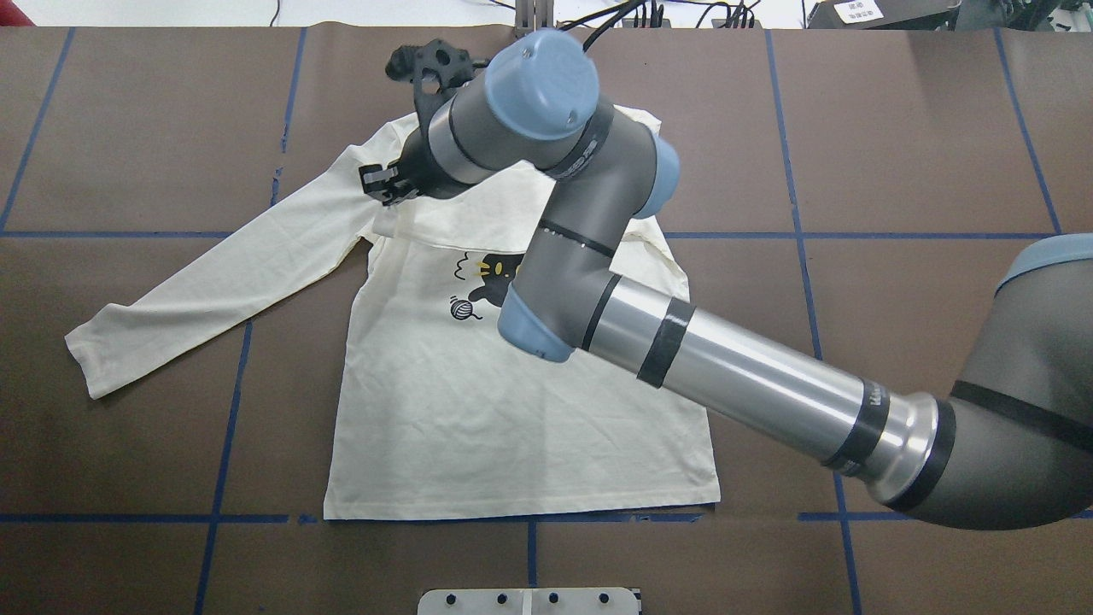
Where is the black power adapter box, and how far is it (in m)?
(826, 14), 1.119 m
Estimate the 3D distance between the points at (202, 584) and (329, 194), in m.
0.549
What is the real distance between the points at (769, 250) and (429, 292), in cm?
50.8
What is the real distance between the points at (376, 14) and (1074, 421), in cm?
124.3
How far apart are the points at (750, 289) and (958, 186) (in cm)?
39.3
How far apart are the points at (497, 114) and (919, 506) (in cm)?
43.7
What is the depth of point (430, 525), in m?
0.753
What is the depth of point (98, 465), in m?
0.769
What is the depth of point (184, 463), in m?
0.772
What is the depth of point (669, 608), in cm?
72.1
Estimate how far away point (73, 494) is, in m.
0.759
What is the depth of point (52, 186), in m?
0.912
